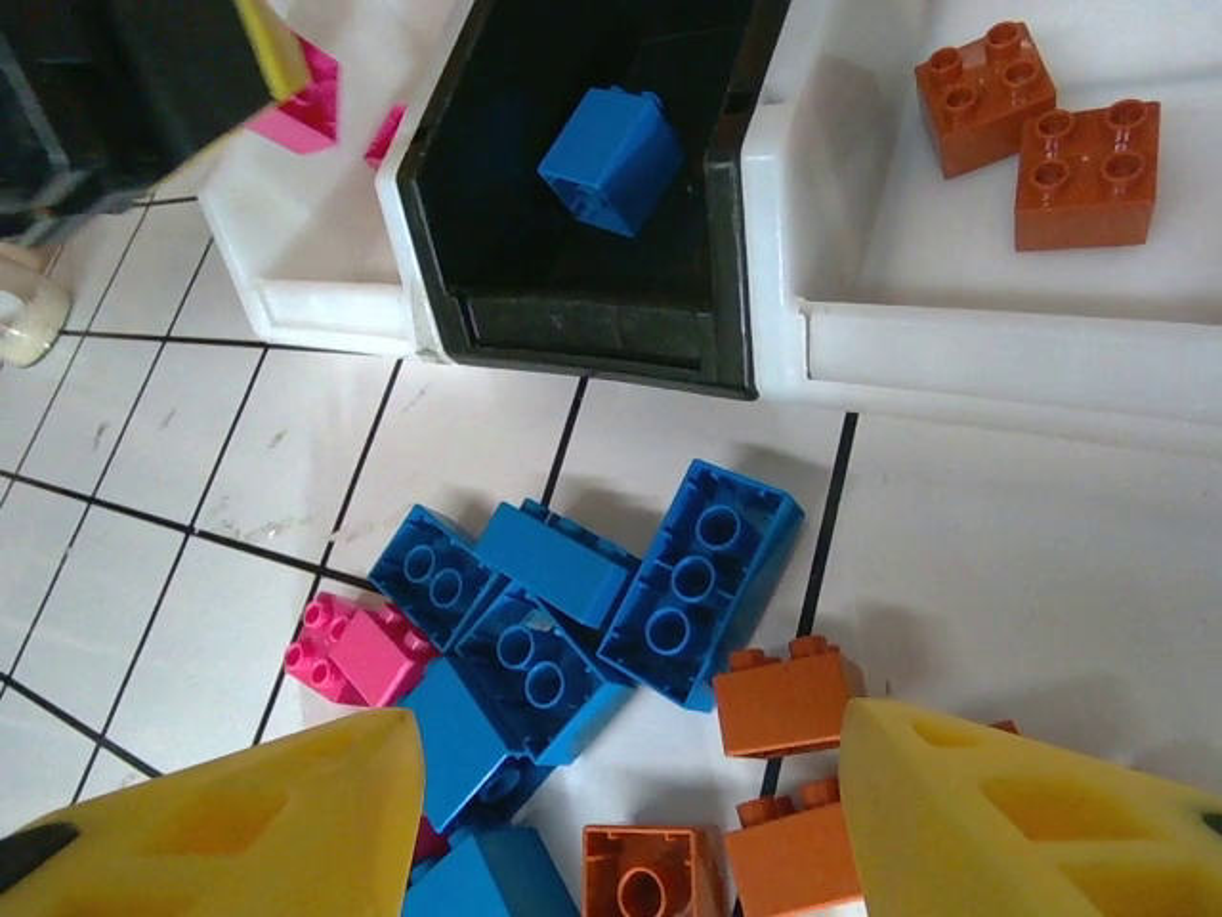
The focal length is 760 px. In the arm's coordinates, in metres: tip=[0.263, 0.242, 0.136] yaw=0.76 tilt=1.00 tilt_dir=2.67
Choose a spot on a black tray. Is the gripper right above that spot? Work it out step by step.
Black tray: at (575, 316)
Spot straight below the gripper: (823, 782)
Offset right in the image ~ -0.054 m
Offset up in the image ~ 0.137 m
Image right, in the arm's axes = (cos(yaw), sin(yaw)) = (cos(0.76), sin(0.76)) = (0.725, 0.689)
Image up, in the arm's axes = (-sin(yaw), cos(yaw)) = (-0.689, 0.725)
Move = offset right * image right + offset up * image up = -0.054 * (0.725, 0.689) + 0.137 * (-0.689, 0.725) = (-0.134, 0.062) m
New position = tip + move = (0.263, 0.242) + (-0.134, 0.062) = (0.129, 0.304) m
Distance to move = sqrt((-0.134)**2 + 0.062**2) = 0.148 m
Lined up (within 0.02 m)? 0.148 >= 0.02, so no
